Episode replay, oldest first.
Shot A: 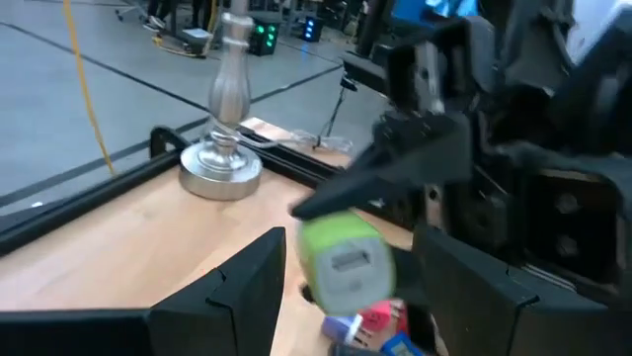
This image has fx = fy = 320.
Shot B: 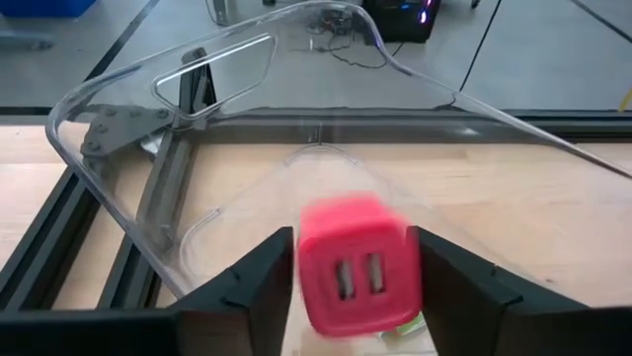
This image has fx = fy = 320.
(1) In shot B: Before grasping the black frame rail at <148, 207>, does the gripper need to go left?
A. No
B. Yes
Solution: B. Yes
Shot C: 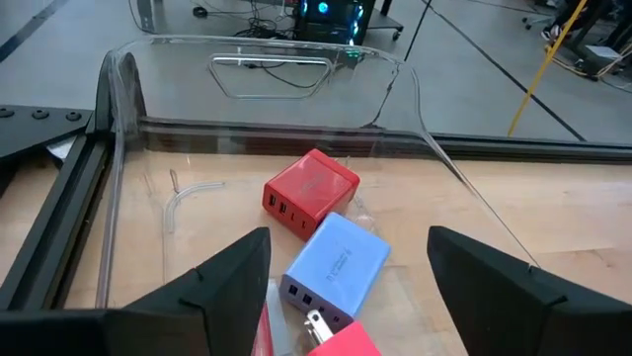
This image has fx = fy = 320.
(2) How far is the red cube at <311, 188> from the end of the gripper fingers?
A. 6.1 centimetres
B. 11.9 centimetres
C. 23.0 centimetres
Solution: B. 11.9 centimetres
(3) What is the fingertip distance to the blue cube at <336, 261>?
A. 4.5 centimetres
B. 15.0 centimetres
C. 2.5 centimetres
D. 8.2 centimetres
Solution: D. 8.2 centimetres
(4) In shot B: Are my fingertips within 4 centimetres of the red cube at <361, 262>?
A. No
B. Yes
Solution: B. Yes
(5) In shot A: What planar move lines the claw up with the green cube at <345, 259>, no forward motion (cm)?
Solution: left: 0.1 centimetres / down: 0.4 centimetres
